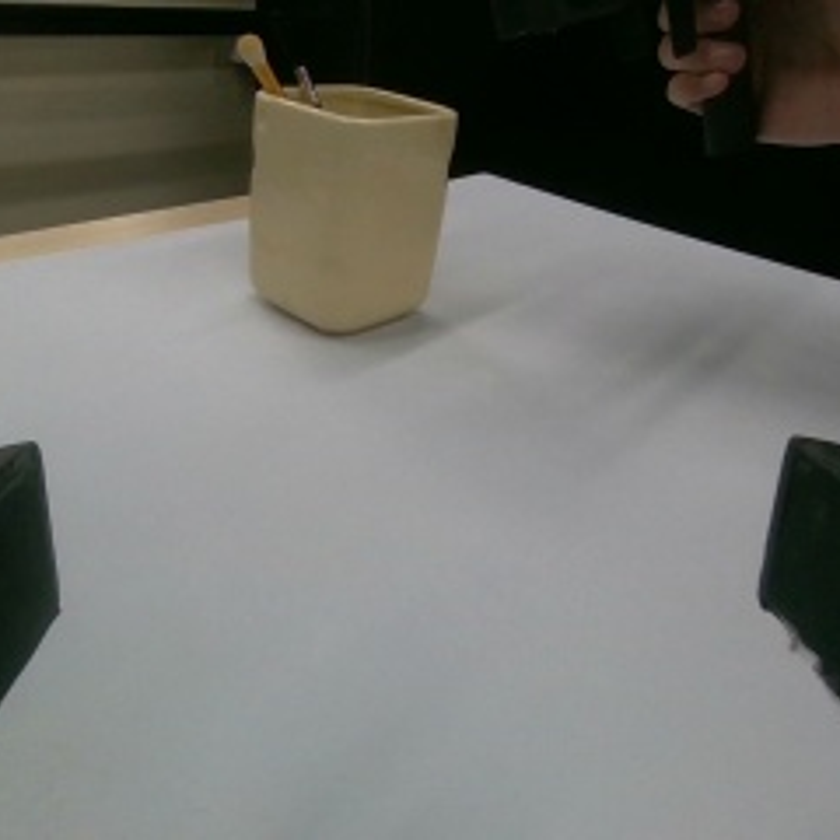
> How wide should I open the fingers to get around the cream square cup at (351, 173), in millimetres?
98 millimetres
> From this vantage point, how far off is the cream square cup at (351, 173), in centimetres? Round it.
35 centimetres
